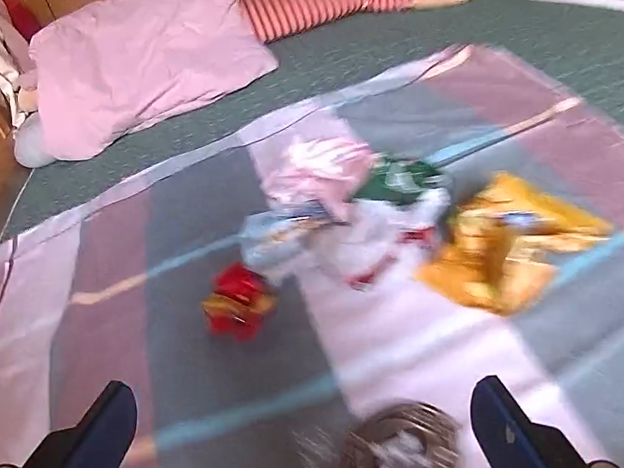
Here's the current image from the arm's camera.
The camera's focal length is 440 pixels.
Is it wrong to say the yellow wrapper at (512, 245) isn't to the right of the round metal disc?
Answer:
yes
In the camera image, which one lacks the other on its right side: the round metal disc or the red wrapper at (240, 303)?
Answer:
the round metal disc
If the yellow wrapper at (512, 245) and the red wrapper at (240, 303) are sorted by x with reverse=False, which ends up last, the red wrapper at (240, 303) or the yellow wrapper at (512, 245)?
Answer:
the yellow wrapper
